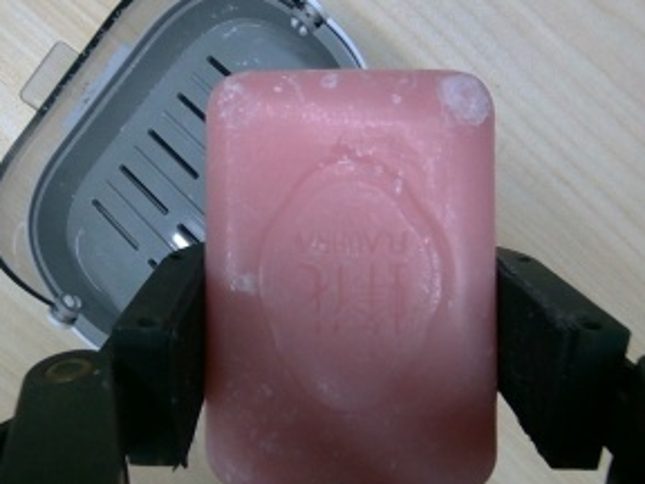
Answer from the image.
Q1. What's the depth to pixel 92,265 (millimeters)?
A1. 171 millimeters

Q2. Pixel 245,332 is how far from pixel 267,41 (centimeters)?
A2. 11.6 centimeters

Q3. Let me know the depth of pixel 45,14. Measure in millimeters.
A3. 189 millimeters

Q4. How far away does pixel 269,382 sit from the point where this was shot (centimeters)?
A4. 8.4 centimeters

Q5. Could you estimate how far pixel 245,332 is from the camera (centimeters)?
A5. 8.3 centimeters

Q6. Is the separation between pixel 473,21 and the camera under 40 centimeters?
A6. Yes

